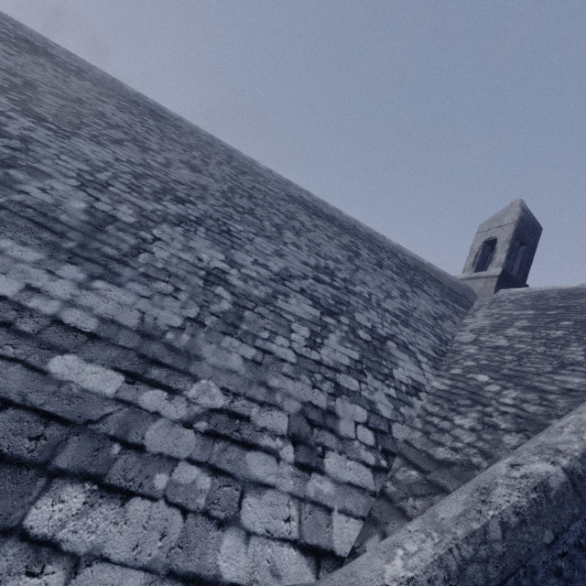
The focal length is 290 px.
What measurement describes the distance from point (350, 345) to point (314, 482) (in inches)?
81.6

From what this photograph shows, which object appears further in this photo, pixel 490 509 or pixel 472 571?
pixel 490 509

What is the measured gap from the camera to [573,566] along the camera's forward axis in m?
2.13

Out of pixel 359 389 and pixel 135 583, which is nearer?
pixel 135 583

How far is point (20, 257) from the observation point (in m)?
2.81

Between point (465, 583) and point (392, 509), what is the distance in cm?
84

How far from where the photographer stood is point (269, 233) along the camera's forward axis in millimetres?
5672

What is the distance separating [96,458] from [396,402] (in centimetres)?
342

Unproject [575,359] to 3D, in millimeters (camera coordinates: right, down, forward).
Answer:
(3977, 935, 4125)

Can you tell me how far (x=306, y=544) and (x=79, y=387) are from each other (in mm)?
2150

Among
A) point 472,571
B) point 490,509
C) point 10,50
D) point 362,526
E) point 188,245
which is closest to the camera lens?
point 472,571

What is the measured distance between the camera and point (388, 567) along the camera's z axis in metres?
1.91

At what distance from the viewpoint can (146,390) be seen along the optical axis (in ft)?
8.23

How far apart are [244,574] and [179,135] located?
8.59 meters

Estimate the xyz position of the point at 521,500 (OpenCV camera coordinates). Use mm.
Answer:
(1654, 1501, 2121)

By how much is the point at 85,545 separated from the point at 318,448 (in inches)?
74.8

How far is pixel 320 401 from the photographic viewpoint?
3355 mm

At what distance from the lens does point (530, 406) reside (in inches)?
136

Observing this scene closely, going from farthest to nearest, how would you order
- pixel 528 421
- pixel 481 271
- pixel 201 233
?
pixel 481 271 → pixel 201 233 → pixel 528 421

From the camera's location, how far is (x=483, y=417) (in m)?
3.53

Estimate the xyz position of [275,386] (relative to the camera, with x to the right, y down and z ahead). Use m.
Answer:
(-0.19, 1.02, 3.20)

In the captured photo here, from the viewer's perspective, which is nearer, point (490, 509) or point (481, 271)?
point (490, 509)

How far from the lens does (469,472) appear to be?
9.20 feet
